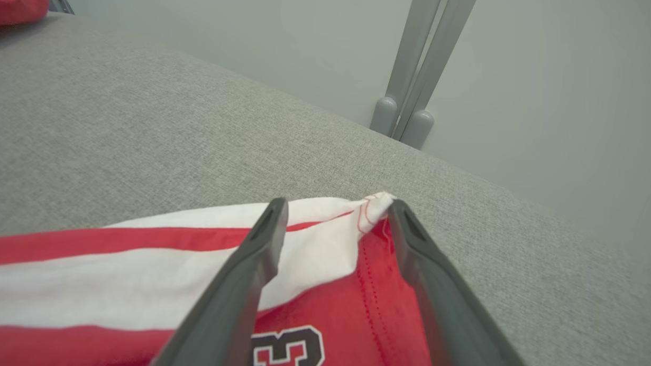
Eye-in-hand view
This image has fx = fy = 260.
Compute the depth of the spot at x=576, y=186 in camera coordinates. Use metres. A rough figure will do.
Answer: 0.41
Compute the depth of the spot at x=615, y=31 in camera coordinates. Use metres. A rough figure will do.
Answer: 0.28
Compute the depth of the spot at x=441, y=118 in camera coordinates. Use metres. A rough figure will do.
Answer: 0.45
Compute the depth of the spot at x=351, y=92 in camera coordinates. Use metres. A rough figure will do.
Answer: 0.50
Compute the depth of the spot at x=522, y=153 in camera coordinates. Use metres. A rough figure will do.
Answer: 0.42
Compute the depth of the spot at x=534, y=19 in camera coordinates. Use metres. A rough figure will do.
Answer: 0.31
